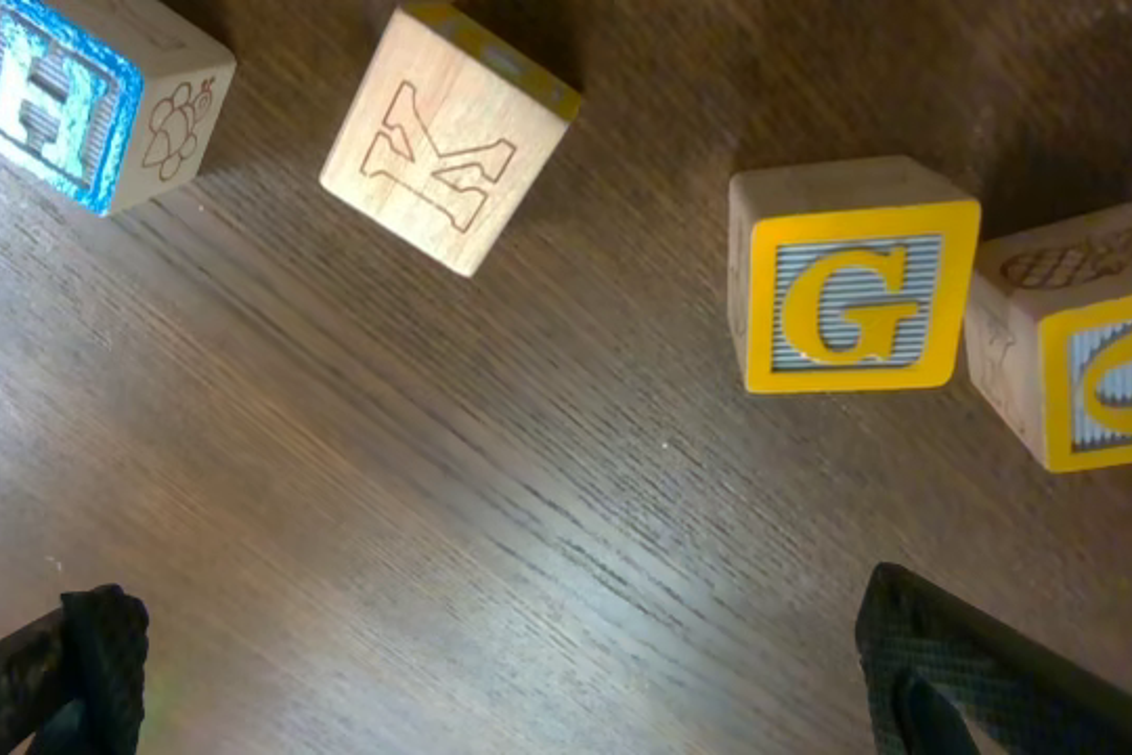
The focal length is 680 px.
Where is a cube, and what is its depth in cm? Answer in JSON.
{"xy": [854, 231], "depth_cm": 10.0}
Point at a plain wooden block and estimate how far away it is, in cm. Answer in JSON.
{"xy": [1059, 296], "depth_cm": 10.2}
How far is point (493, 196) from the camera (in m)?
0.109
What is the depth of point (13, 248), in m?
0.168
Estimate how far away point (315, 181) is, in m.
0.144
